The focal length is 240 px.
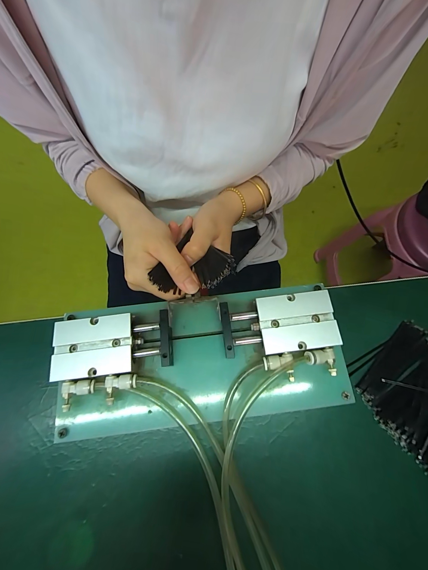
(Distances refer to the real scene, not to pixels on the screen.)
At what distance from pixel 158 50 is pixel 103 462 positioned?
13.77 inches

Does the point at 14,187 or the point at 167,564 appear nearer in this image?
the point at 167,564

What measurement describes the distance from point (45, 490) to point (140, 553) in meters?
0.100

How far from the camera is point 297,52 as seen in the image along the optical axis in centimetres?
19.1

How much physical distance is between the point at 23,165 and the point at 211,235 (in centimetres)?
161.3

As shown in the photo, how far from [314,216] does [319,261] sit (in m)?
0.234

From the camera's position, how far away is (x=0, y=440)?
0.225m

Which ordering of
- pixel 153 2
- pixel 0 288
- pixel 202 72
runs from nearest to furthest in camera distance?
pixel 153 2
pixel 202 72
pixel 0 288

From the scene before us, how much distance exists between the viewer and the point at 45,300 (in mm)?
1081

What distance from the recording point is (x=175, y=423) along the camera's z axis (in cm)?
22.0

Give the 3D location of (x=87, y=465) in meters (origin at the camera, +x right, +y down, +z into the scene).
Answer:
(-0.118, 0.168, 0.221)

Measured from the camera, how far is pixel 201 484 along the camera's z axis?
0.221 meters

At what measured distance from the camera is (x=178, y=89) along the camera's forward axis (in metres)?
0.198

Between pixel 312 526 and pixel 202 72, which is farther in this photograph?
pixel 312 526

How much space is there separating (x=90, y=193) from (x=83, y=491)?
0.328 m

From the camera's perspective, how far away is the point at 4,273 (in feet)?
3.484

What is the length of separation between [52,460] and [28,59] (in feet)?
1.115

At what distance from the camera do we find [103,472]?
0.220m

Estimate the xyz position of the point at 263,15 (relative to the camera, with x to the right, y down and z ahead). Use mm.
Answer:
(35, -188, 166)

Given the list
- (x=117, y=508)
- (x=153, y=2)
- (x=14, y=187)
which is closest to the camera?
(x=153, y=2)

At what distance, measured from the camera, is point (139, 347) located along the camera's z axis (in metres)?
0.240

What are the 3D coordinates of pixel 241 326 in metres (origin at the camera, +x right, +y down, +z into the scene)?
(0.029, 0.043, 0.250)

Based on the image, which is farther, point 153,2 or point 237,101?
point 237,101
